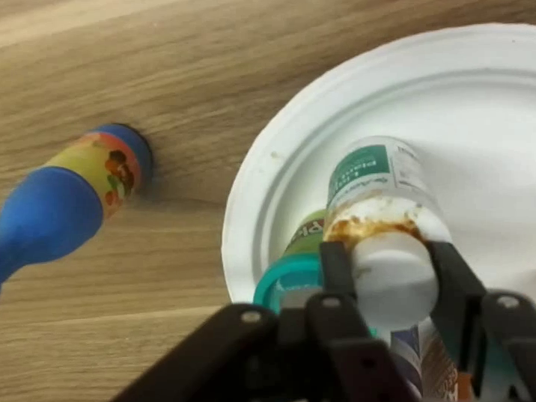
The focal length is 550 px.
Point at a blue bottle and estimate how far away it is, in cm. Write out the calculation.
Pixel: (50, 210)
Edges: (19, 183), (70, 252)
Size in pixels = √((70 - 19)² + (252 - 183)²) = 86 px
Actual size ≈ 3.2 cm
Depth = focal length × actual size / size in pixels = 550 × 3.2 / 86 = 20.5 cm
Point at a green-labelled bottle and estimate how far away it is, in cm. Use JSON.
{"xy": [364, 170], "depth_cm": 19.7}
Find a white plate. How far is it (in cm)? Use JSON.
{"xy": [526, 147], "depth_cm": 22.6}
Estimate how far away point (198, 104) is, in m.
0.24
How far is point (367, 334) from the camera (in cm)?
11.5
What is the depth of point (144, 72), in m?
0.24
